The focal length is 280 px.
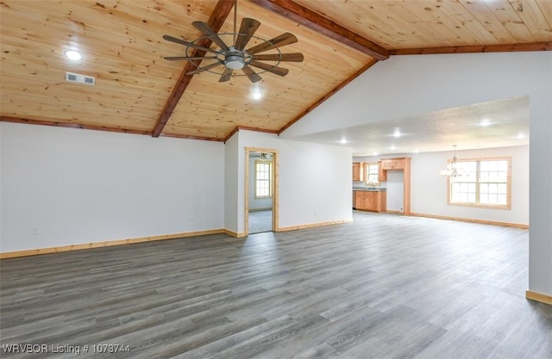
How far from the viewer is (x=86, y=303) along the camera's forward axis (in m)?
3.15

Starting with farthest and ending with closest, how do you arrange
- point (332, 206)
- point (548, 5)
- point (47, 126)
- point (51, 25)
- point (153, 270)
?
point (332, 206) → point (47, 126) → point (153, 270) → point (51, 25) → point (548, 5)

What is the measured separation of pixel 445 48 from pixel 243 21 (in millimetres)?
3159

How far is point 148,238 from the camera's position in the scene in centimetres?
630

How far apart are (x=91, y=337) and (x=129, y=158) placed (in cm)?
439

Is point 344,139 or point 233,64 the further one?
point 344,139

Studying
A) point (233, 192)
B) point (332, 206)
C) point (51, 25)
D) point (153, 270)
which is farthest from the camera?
point (332, 206)

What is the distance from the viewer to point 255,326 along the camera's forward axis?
2.65m

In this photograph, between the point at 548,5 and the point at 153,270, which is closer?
the point at 548,5

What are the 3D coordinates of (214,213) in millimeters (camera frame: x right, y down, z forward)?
(-1594, 892, 7230)

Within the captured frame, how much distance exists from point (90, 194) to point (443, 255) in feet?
22.7

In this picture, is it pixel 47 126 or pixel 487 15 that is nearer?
pixel 487 15

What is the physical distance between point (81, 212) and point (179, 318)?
411 cm

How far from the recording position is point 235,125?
21.8 ft

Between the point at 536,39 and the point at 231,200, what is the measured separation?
19.5ft

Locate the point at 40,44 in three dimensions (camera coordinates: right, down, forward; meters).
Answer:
(-2.96, -1.71, 3.52)

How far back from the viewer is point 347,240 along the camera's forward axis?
6285 millimetres

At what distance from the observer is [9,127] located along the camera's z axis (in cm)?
498

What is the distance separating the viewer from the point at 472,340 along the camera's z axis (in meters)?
2.43

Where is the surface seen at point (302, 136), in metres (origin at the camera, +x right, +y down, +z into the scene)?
(0.65, -1.06, 6.90)

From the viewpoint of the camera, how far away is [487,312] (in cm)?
292

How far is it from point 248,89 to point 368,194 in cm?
836

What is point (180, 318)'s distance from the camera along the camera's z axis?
9.18 feet
